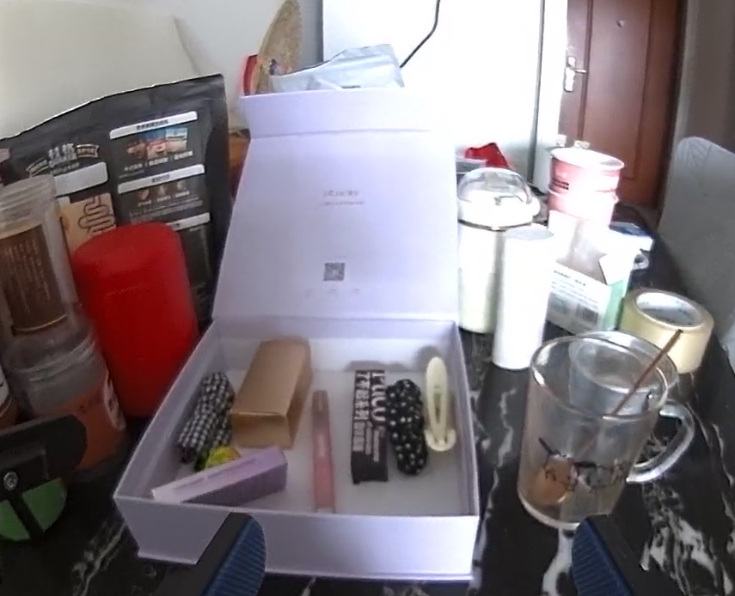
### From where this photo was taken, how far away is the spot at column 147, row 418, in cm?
43 cm

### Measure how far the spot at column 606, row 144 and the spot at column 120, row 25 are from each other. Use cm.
370 cm

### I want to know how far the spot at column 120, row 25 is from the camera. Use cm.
58 cm

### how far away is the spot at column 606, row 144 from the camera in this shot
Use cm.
354 cm

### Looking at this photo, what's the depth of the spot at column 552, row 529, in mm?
314 mm

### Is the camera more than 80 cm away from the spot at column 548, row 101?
yes

